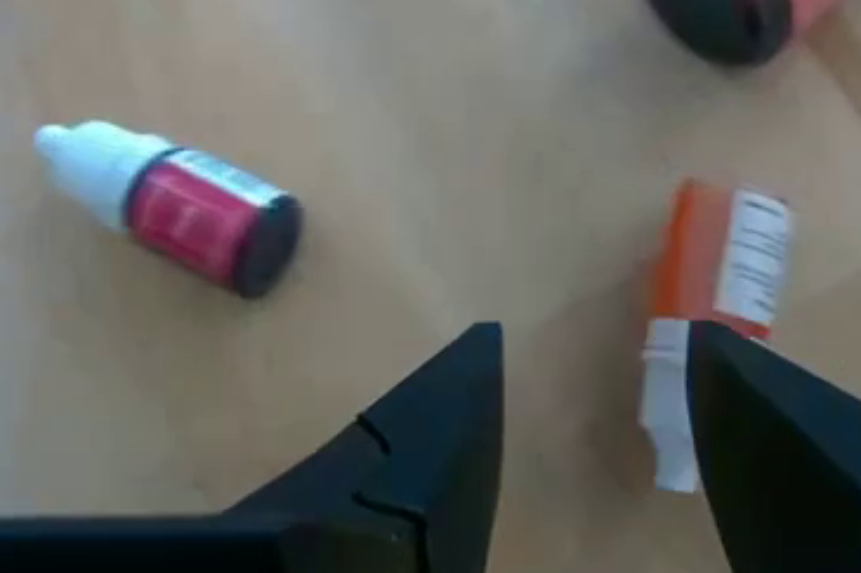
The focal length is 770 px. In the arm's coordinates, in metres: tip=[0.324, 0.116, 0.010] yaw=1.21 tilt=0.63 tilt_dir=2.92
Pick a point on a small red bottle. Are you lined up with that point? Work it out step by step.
Small red bottle: at (156, 189)
Spot straight below the gripper: (611, 372)
Offset right in the picture ~ -0.072 m
Offset up in the picture ~ 0.029 m
Picture right, in the arm's axes = (cos(yaw), sin(yaw)) = (cos(1.21), sin(1.21)) = (0.353, 0.936)
Picture up, in the arm's axes = (-sin(yaw), cos(yaw)) = (-0.936, 0.353)
Move = offset right * picture right + offset up * picture up = -0.072 * (0.353, 0.936) + 0.029 * (-0.936, 0.353) = (-0.053, -0.057) m
Goal = tip + move = (0.324, 0.116) + (-0.053, -0.057) = (0.271, 0.059) m
Length of the move = sqrt((-0.053)**2 + (-0.057)**2) = 0.078 m
Lined up (within 0.02 m)? 0.078 >= 0.02, so no
